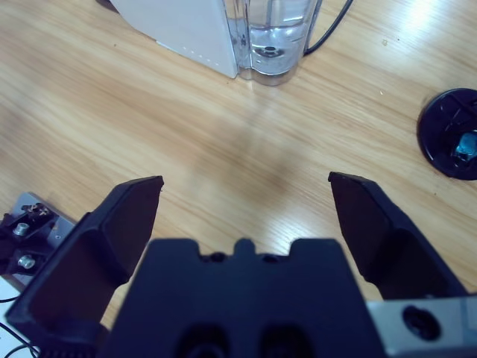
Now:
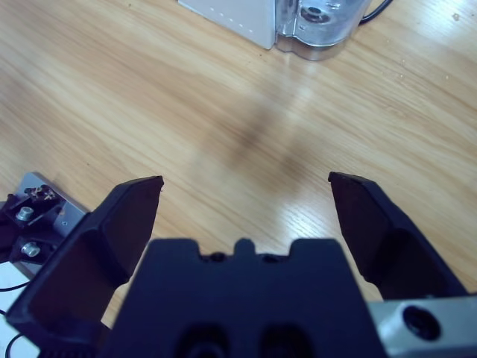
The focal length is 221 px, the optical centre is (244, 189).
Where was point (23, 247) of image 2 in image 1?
[19, 260]
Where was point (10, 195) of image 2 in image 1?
[6, 215]
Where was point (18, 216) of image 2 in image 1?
[15, 231]
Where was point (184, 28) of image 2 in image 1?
[163, 63]
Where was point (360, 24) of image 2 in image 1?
[305, 55]
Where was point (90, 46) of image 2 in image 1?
[81, 80]
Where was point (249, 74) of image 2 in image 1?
[219, 99]
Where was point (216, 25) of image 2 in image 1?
[189, 60]
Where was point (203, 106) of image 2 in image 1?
[181, 126]
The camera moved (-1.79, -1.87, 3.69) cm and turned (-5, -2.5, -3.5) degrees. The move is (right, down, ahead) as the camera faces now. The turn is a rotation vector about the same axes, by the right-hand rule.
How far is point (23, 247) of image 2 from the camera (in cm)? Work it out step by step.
Same point in image 1: (19, 260)
Lens distortion: too large to triangulate
Estimated depth ≈ 23.9 cm
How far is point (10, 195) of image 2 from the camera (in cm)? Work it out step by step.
Same point in image 1: (6, 215)
Lens distortion: too large to triangulate
Estimated depth ≈ 27.2 cm
